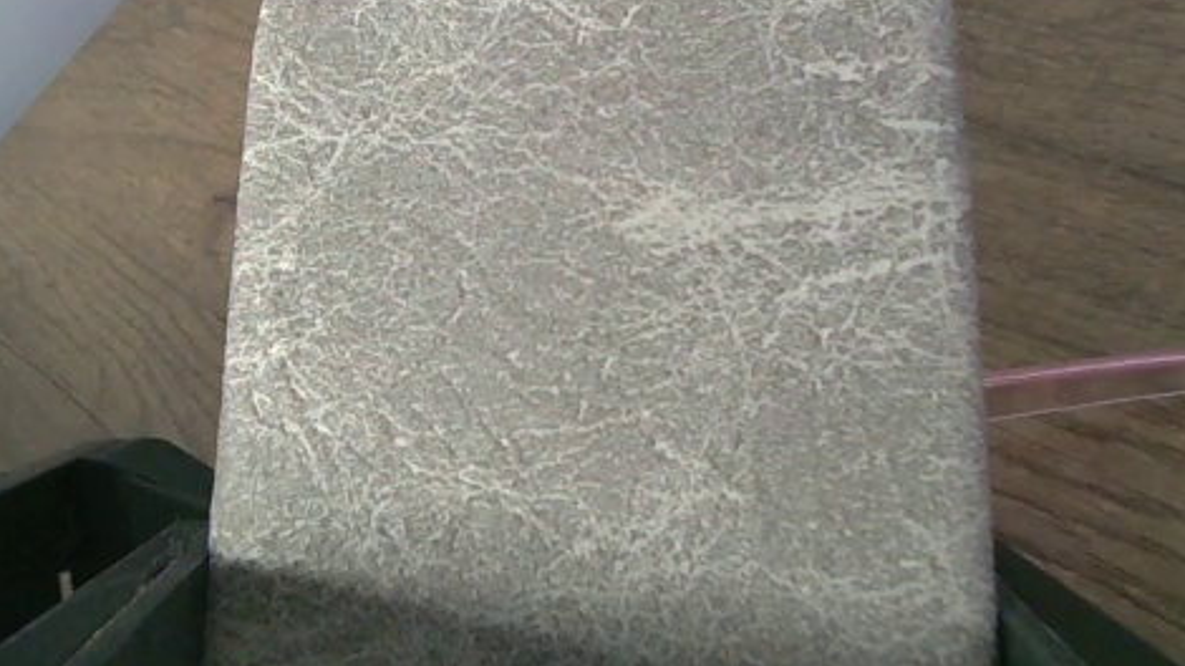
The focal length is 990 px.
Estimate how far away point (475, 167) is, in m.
0.087
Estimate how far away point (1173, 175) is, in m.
0.242
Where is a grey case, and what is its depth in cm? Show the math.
Position in the image: (601, 515)
Opposite edges: (228, 367), (974, 367)
Size in pixels = 974 - 228 = 746 px
True size ≈ 6.3 cm
Distance = focal length * true size / size in pixels = 990 * 6.3 / 746 = 8.4 cm
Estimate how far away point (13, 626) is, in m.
0.170
